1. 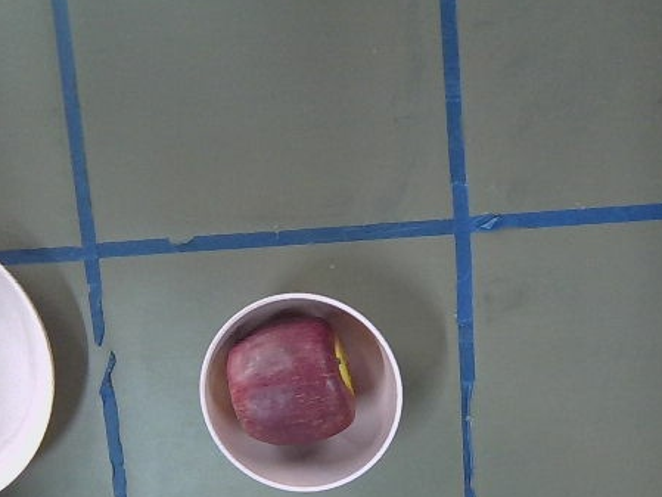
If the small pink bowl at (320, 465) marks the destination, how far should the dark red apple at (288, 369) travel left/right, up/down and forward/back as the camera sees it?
0.015m to the right; 0.062m down; 0.043m forward
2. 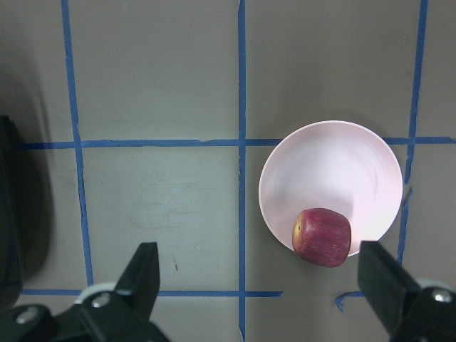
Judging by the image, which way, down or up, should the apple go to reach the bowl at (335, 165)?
up
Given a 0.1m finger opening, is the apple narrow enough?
yes
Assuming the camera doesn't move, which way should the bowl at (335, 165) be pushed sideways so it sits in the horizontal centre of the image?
left
